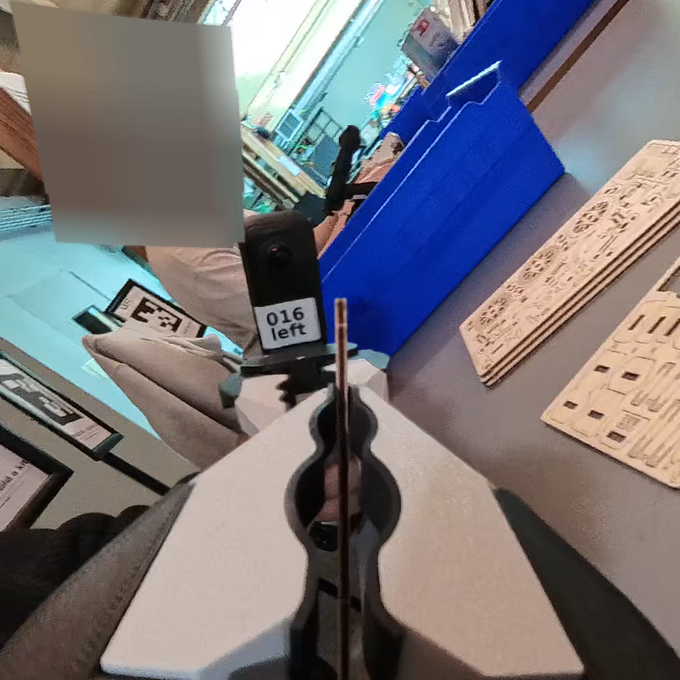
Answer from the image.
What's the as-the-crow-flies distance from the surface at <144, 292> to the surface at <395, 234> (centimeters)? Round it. Best guess: 158cm.
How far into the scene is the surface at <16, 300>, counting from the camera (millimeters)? Depth: 4395mm.
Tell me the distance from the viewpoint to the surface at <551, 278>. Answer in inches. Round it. Close to 13in.
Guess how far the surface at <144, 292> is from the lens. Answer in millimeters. I'd estimate 1864mm.
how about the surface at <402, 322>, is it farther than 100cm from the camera no
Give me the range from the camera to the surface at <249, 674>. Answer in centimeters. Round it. About 6cm.
